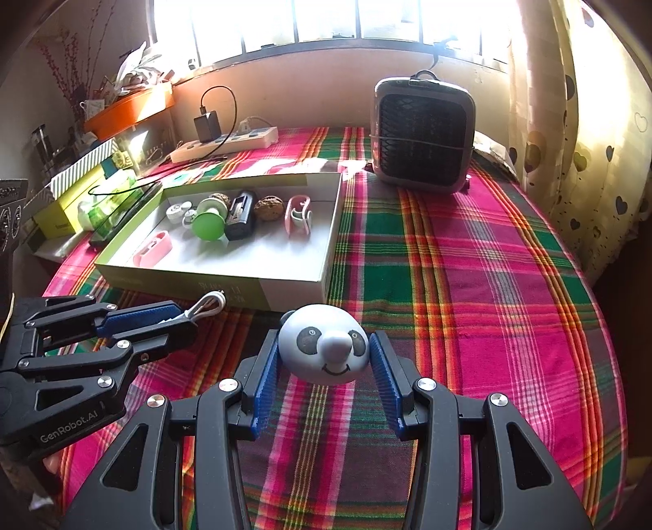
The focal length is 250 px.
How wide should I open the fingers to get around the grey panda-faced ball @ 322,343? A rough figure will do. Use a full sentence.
For the grey panda-faced ball @ 322,343, the width is 4 cm.
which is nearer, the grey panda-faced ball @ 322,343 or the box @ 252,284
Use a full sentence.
Of the grey panda-faced ball @ 322,343 and the box @ 252,284, the shallower in depth is the grey panda-faced ball.
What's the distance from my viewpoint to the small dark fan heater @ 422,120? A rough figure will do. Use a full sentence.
The range from the camera to the small dark fan heater @ 422,120 is 21 cm.
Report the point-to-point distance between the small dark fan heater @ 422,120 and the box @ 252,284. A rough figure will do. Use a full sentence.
distance from the small dark fan heater @ 422,120 to the box @ 252,284 is roughly 23 cm
